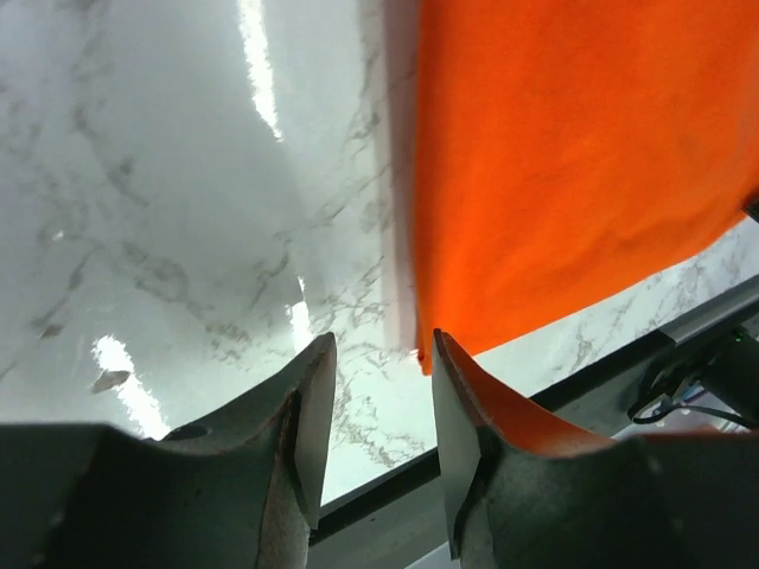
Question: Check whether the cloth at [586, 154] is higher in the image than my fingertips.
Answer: yes

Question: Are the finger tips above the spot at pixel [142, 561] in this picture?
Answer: yes

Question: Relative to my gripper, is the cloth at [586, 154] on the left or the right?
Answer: right

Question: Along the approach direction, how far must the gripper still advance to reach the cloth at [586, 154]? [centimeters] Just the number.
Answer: 6.2

